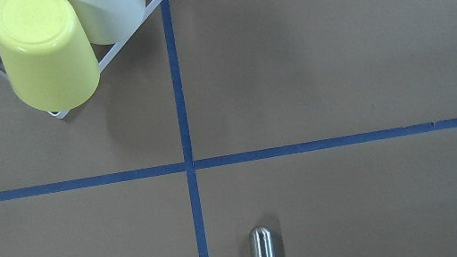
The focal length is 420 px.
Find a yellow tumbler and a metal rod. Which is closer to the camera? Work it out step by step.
Yellow tumbler: pixel (45, 50), depth ≈ 29.5 cm
Metal rod: pixel (261, 236), depth ≈ 41.8 cm
Depths: 29.5 < 41.8
Closer to the camera: yellow tumbler
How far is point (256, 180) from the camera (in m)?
0.439
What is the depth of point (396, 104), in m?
0.447
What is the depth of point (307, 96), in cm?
44.7
